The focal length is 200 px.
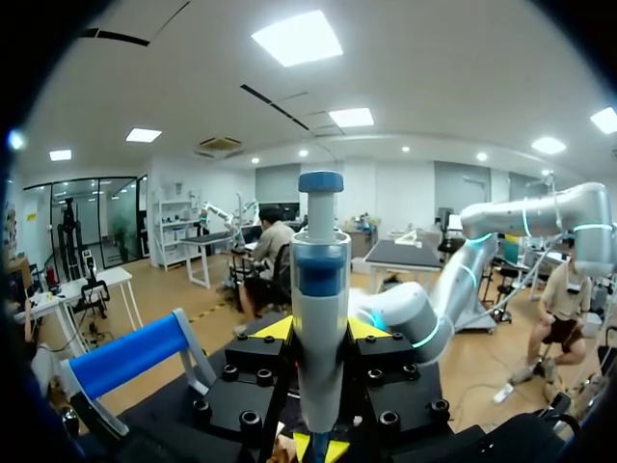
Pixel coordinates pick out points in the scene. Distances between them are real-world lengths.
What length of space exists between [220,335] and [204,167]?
4510 millimetres

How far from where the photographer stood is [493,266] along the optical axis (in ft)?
6.56

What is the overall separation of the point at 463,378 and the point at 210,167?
6.29m

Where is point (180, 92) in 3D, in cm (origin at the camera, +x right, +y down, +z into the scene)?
(-156.2, -169.9, 146.0)

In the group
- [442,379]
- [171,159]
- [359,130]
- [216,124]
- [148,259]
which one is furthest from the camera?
[148,259]

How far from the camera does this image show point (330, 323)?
79mm

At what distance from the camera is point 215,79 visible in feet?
4.73

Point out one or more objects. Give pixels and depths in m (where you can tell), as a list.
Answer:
- stand (131, 351)
- pipette (321, 279): 0.077 m

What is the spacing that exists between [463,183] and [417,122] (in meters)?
2.72

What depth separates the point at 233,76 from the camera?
1471 millimetres

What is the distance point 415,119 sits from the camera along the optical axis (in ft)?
8.12

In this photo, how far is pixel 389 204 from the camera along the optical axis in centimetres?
494.0

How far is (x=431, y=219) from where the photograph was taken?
467.0 cm

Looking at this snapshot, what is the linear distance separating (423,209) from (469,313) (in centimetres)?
347.9

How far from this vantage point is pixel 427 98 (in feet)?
5.92

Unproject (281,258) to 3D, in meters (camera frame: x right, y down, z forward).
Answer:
(-0.300, 0.138, 1.649)

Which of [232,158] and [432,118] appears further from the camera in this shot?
[232,158]

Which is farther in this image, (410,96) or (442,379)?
(410,96)
